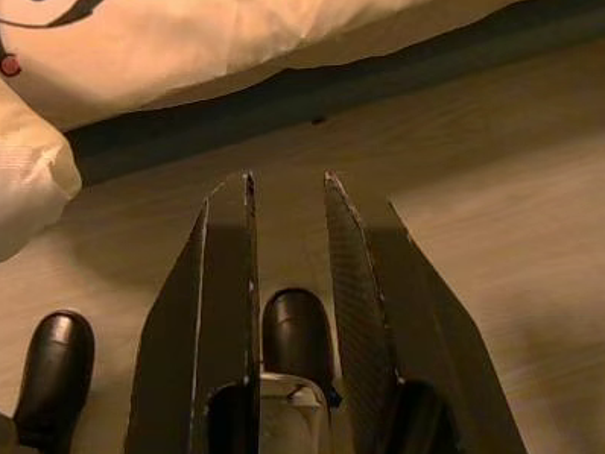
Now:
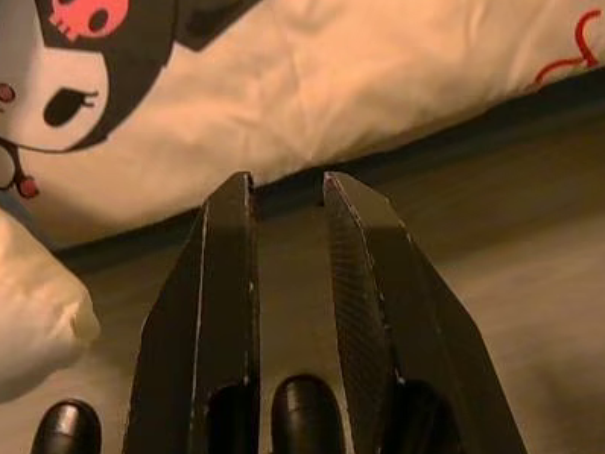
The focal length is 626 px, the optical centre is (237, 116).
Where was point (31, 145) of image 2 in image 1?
[11, 19]
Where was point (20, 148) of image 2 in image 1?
[0, 23]
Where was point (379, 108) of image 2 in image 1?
out of view
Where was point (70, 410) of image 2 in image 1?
[64, 320]
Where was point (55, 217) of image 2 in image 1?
[39, 98]
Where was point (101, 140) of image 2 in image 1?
[85, 14]
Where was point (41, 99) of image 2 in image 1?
out of view
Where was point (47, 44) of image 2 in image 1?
out of view
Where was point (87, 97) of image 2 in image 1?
out of view
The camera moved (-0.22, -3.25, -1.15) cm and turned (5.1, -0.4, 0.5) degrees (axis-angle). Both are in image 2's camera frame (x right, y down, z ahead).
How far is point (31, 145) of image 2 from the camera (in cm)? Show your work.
Match in image 1: (11, 19)
Lens distortion: small
Without the rotation = (11, 19) rotated by (-5.1, 0.4, -0.5) degrees = (17, 78)
Disparity in y = 78 - 145 = -67 px
Pixels from centre = 78 - 116 = -38 px
Depth = (focal length * move down - pixels from centre * move ahead) / disparity = (626 * (-3.25) - (-38) * (-1.15)) / (-67) = (-2034.5 - 43.7) / (-67) = -2078.2 / (-67) = 31.0 cm
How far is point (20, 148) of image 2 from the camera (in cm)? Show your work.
Match in image 1: (0, 23)
Lens distortion: small
Without the rotation = (0, 23) rotated by (-5.1, 0.4, -0.5) degrees = (7, 82)
Disparity in y = 82 - 148 = -66 px
Pixels from centre = 82 - 116 = -34 px
Depth = (focal length * move down - pixels from centre * move ahead) / disparity = (626 * (-3.25) - (-34) * (-1.15)) / (-66) = (-2034.5 - 39.1) / (-66) = -2073.6 / (-66) = 31.4 cm
